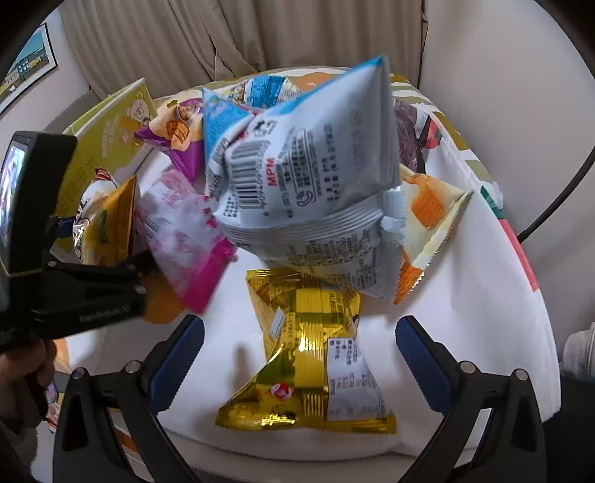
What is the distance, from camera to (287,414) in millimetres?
89

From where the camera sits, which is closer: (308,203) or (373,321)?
(308,203)

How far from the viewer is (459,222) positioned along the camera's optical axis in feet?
0.468

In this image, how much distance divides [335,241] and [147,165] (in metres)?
0.345

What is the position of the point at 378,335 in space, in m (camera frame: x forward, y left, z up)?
(0.141, -0.055, -0.056)

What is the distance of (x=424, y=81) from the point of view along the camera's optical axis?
87.5cm

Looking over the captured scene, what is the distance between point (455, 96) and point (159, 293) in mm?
1228

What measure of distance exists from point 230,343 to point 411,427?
0.140 metres

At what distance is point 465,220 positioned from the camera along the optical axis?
13.7 centimetres

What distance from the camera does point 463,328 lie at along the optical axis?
12.3 cm

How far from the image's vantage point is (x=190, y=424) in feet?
0.375

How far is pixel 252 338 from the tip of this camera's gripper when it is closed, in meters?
0.046

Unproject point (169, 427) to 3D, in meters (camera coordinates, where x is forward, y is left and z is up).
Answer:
(0.112, 0.095, -0.129)

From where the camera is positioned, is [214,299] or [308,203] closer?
[308,203]

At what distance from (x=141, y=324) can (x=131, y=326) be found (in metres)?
0.015

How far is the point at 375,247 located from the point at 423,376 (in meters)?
0.061

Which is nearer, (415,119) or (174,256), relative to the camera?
(174,256)

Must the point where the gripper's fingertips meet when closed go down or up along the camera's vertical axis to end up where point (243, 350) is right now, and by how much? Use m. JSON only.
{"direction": "down", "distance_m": 0.032}

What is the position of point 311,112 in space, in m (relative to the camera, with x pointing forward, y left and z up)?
(0.065, -0.004, 0.047)

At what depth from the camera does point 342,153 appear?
68 millimetres

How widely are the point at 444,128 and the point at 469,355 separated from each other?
248mm

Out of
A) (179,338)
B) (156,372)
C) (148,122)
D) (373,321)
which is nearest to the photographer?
(156,372)

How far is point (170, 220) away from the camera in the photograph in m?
0.147

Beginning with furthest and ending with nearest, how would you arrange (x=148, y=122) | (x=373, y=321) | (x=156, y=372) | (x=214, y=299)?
(x=148, y=122)
(x=214, y=299)
(x=373, y=321)
(x=156, y=372)

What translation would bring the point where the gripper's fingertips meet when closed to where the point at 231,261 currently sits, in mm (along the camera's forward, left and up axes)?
(54, 55, 30)

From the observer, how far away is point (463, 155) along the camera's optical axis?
1.503 feet

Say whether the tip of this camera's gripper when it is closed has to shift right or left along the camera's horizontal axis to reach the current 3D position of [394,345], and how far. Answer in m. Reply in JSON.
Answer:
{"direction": "right", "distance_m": 0.065}
